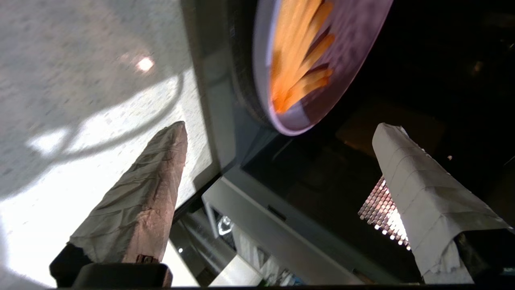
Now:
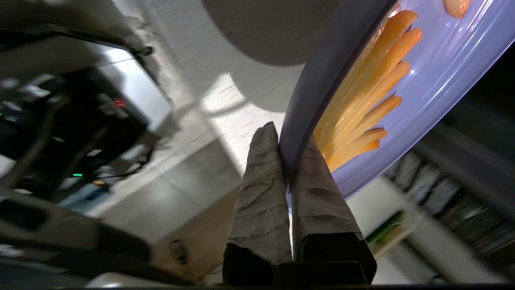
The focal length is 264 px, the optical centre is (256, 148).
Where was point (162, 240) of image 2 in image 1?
out of view
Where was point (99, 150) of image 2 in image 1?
out of view
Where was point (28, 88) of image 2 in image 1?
out of view
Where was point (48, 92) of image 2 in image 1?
out of view
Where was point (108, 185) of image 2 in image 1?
out of view
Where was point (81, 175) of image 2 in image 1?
out of view
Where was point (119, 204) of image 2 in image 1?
out of view
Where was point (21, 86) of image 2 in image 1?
out of view
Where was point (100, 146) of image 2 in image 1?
out of view
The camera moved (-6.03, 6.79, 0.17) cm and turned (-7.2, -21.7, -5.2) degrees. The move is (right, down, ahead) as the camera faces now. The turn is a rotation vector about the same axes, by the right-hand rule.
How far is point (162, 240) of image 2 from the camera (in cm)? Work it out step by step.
Match in image 1: out of view, so can't triangulate
Depth ≈ 174.2 cm
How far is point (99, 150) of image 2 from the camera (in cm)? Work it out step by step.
Match in image 1: out of view, so can't triangulate
Depth ≈ 88.8 cm
